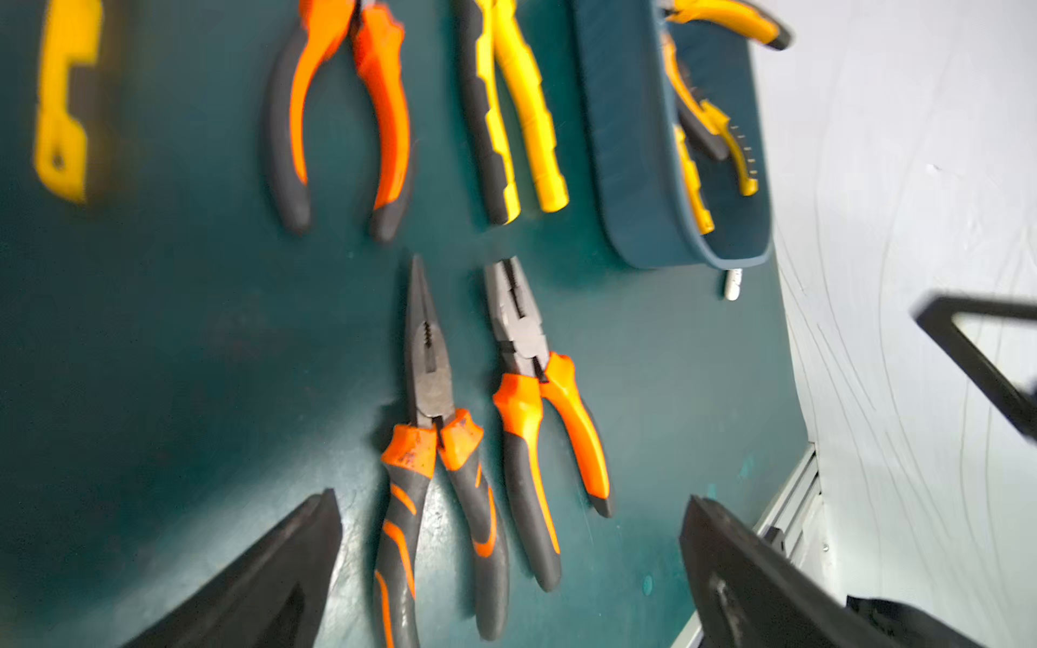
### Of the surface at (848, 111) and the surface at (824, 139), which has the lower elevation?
The surface at (824, 139)

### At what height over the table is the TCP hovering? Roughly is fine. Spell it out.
Seventy-eight millimetres

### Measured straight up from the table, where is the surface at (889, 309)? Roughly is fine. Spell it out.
Ninety-nine millimetres

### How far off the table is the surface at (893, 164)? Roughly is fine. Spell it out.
One hundred twenty-one millimetres

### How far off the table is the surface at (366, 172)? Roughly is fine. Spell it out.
Zero millimetres

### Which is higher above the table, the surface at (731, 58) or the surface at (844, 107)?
The surface at (844, 107)

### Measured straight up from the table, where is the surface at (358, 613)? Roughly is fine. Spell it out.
Zero millimetres

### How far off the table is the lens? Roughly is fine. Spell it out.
One hundred fifty-six millimetres

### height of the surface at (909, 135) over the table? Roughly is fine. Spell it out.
One hundred thirty-seven millimetres

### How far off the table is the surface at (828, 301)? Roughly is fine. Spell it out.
Forty millimetres

